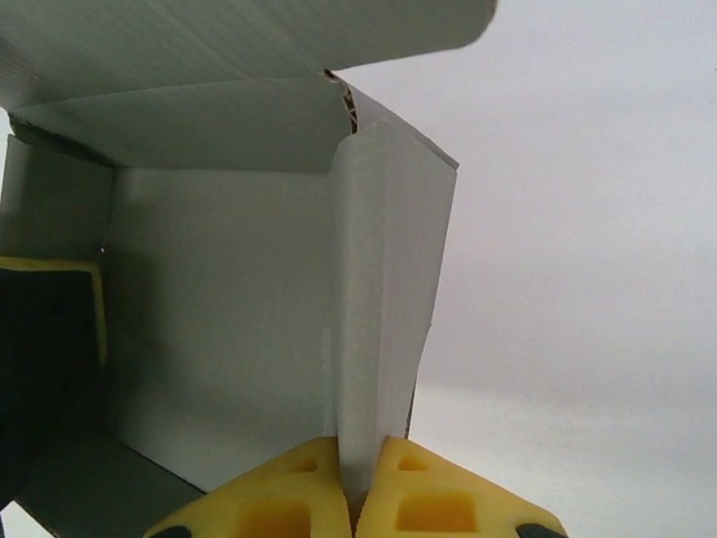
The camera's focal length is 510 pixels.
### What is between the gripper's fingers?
The edge of the box's side wall is between the gripper's fingers.

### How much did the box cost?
Can't tell from the photo.

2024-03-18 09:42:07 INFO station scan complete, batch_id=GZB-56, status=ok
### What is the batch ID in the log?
GZB-56

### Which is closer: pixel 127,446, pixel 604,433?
Pixel 127,446.

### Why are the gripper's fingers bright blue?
The gripper's fingers are yellow, not blue.

